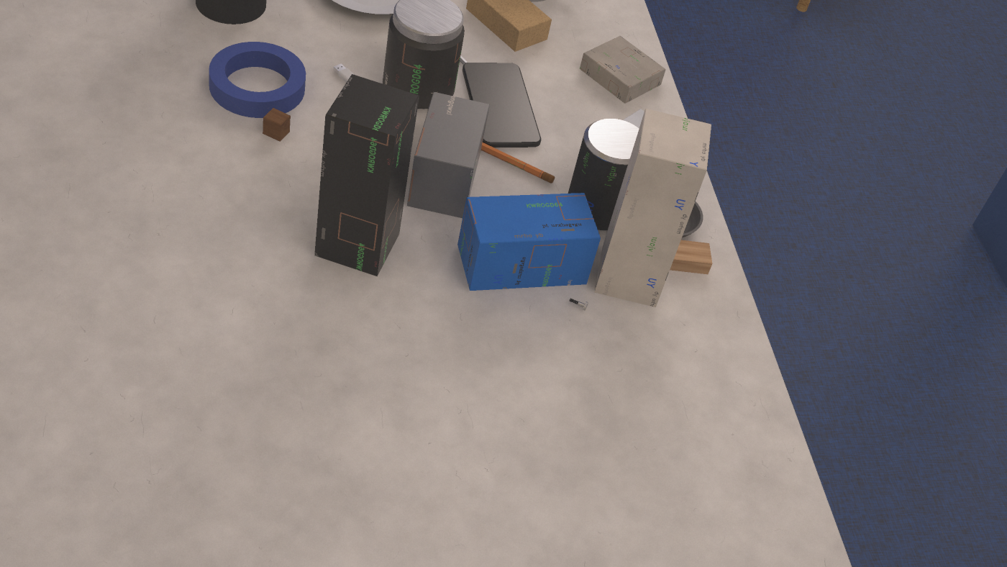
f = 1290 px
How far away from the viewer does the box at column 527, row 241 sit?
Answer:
133 centimeters.
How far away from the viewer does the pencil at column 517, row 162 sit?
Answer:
151 centimeters.
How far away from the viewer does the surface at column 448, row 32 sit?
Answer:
149 centimeters.
